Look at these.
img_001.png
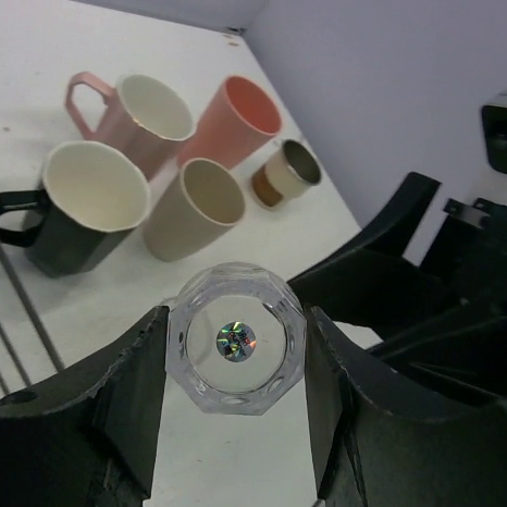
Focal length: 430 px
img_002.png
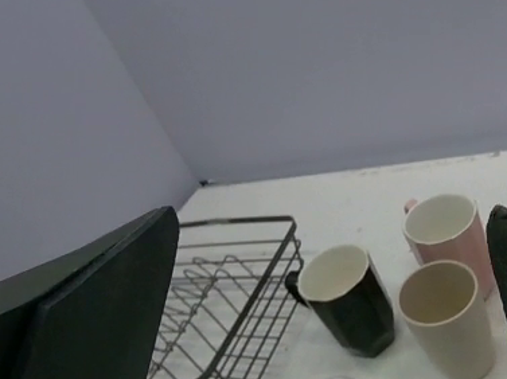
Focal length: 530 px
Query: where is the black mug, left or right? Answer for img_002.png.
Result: right
